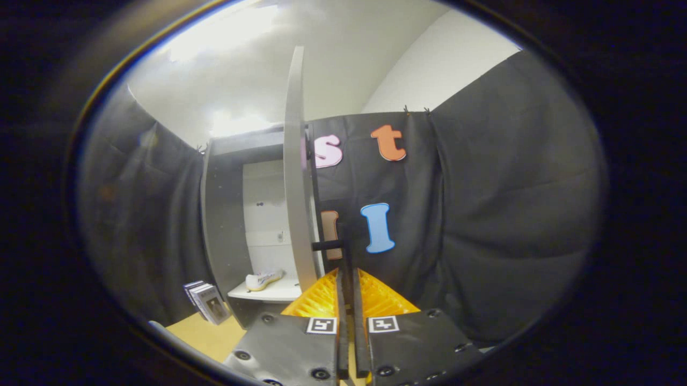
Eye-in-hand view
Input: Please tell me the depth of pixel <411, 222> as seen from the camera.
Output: 93 cm
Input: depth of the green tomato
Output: This photo doesn't show any green tomato.
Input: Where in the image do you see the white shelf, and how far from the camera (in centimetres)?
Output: <279, 292>, 48 cm
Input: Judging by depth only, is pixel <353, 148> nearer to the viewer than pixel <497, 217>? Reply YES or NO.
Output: NO
